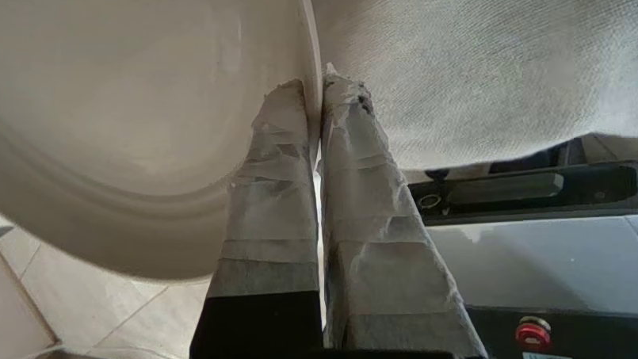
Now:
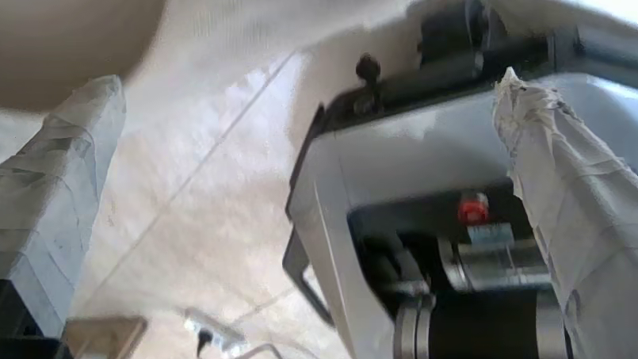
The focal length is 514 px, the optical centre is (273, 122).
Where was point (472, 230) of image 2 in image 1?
[528, 356]
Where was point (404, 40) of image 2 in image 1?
hidden
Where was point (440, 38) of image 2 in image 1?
hidden
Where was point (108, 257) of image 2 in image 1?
[131, 301]
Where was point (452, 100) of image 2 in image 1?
[526, 217]
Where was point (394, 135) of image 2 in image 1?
[458, 242]
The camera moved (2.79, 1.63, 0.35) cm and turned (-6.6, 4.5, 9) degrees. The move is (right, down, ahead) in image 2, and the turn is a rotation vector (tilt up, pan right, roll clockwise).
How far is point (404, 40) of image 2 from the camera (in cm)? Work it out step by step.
In image 1: hidden, so can't triangulate
Estimated depth ≈ 67.3 cm
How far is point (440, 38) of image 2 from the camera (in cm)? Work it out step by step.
In image 1: hidden, so can't triangulate
Estimated depth ≈ 53.5 cm
